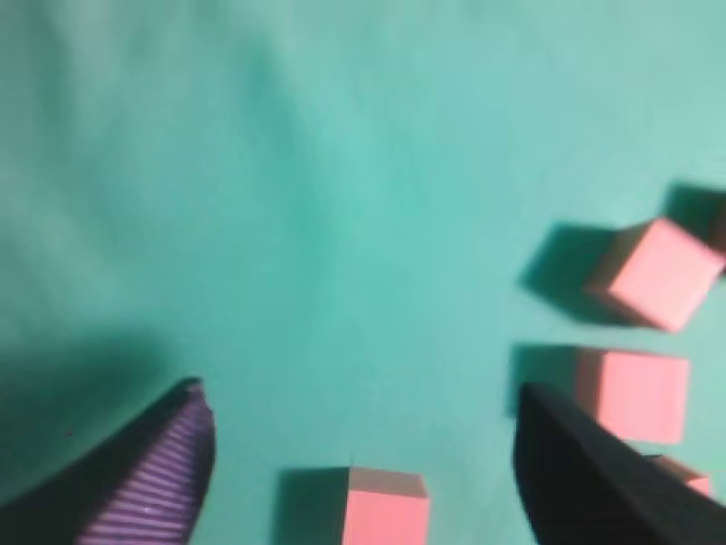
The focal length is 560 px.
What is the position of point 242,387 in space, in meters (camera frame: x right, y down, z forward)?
(-0.051, 0.056, 0.229)

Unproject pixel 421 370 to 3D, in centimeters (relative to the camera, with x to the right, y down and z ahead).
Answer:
(2.3, 4.8, 22.7)

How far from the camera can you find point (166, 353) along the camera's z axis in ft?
0.755

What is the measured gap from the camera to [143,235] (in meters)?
0.234

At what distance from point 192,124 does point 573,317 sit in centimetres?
17.7

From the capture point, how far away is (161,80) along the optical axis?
0.237m

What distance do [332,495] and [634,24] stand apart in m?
0.230

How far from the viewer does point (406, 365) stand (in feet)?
0.746

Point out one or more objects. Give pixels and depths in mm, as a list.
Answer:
- cube (385,506): 199 mm
- cubes (632,393): 197 mm

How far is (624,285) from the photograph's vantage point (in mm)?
199

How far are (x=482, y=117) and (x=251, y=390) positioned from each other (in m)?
0.148

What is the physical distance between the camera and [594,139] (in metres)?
0.231

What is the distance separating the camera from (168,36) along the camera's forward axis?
0.779 feet

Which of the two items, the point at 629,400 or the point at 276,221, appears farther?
the point at 276,221

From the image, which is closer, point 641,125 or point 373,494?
point 373,494

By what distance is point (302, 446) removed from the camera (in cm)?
22.7

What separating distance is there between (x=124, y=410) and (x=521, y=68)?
0.216 metres
